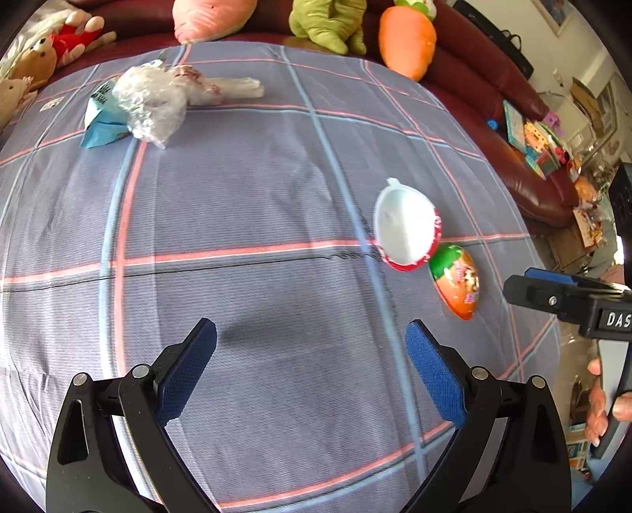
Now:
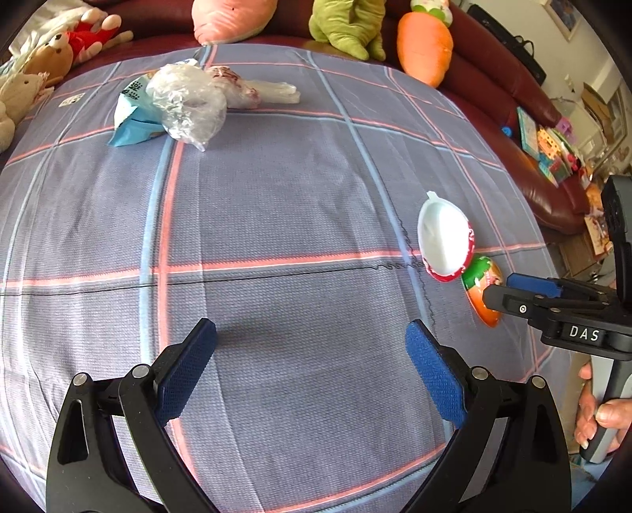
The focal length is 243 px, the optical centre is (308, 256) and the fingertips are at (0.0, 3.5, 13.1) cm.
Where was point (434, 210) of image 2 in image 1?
[396, 197]
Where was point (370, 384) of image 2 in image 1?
[320, 378]
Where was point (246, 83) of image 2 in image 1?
[209, 80]
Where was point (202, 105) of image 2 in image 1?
[162, 105]
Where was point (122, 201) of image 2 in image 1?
[89, 200]
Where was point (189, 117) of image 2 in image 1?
[149, 117]
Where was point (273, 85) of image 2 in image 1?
[237, 81]
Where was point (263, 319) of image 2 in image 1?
[208, 309]
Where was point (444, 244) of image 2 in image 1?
[408, 232]
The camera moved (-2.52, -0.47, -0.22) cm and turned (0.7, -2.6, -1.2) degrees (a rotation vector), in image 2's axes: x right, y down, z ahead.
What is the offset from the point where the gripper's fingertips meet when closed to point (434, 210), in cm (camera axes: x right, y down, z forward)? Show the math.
Same point in image 1: (396, 197)
Lens distortion: too large to triangulate
Depth by eye ~ 17.1 cm
Right of the camera ~ 10.0 cm
Down from the camera ~ -3.7 cm
Offset = (right, down, depth) - fingertips = (10.0, -3.7, 17.1) - (0.0, 3.5, 13.1) = (10.0, -7.2, 4.0) cm
Would closing now pinch that exact spot? no
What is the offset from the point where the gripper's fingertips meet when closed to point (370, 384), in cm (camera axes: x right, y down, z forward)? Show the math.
Same point in image 1: (320, 378)
Lens distortion: too large to triangulate
Depth by eye ~ 12.4 cm
Right of the camera ~ 3.6 cm
Down from the camera ~ 7.4 cm
Offset = (right, down, depth) - fingertips = (3.6, 7.4, 12.4) - (0.0, 3.5, 13.1) = (3.6, 3.9, -0.7) cm
Would closing now pinch that exact spot? no
